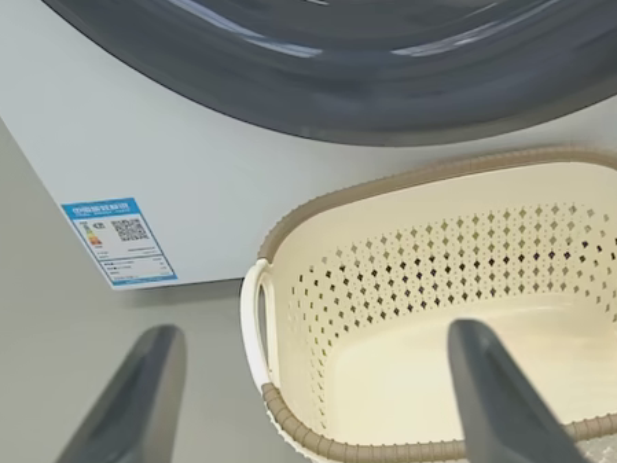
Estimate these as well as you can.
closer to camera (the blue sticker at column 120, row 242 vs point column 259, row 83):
point column 259, row 83
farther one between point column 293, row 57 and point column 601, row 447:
point column 293, row 57
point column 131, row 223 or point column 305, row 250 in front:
point column 305, row 250
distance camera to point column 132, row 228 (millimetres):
570
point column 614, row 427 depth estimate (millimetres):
326
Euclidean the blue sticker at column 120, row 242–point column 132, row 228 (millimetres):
23
